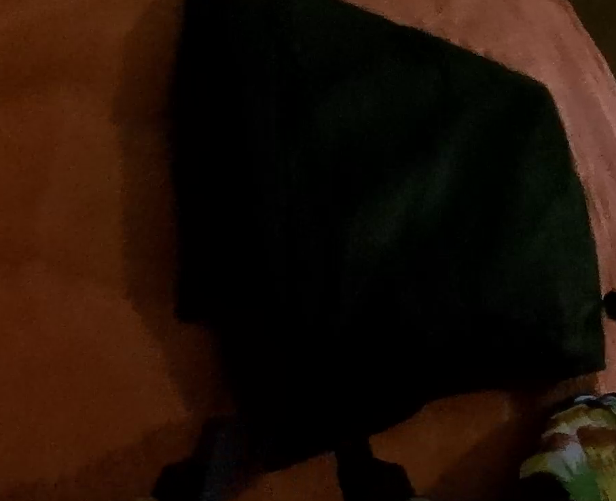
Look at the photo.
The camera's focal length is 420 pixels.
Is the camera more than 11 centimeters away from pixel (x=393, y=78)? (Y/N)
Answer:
Y.
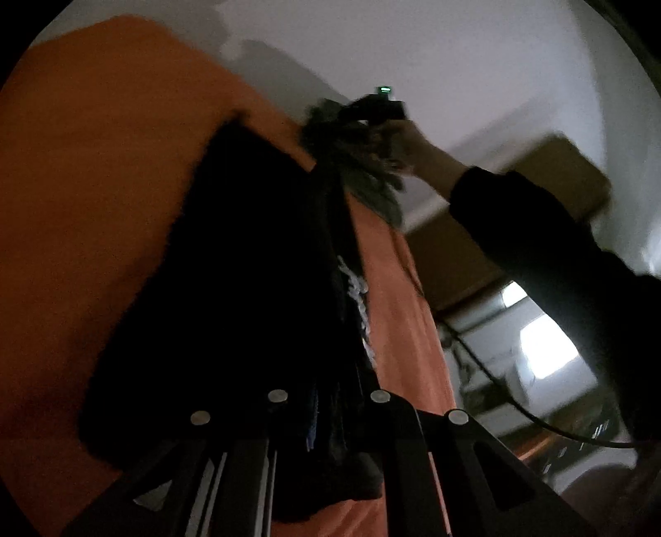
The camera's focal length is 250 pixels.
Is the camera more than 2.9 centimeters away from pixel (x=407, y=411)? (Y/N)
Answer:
Y.
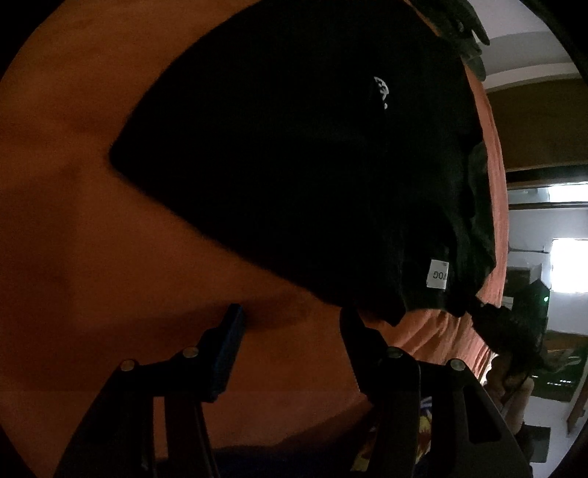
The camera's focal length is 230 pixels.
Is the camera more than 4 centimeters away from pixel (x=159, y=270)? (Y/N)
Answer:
Y.
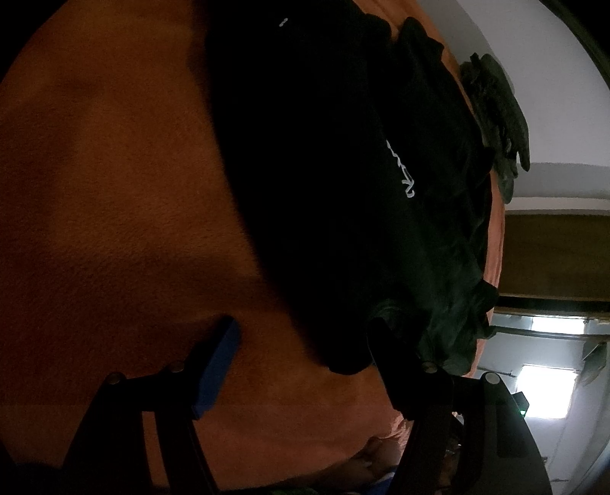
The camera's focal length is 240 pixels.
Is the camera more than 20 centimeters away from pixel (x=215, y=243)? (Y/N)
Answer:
N.
